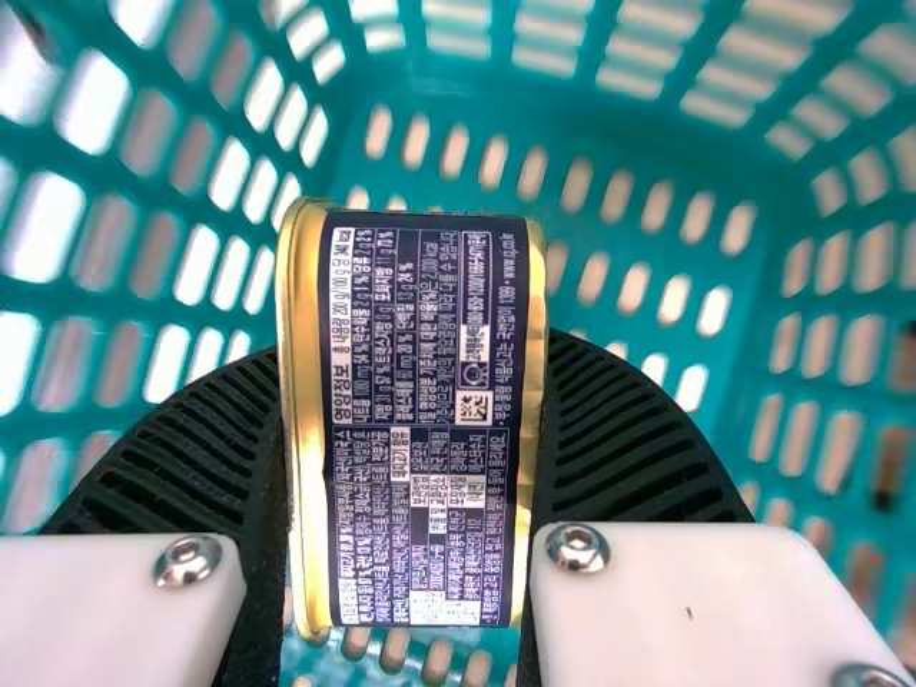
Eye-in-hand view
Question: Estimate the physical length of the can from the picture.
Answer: Approximately 8.2 cm

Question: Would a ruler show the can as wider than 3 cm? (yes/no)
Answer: Yes

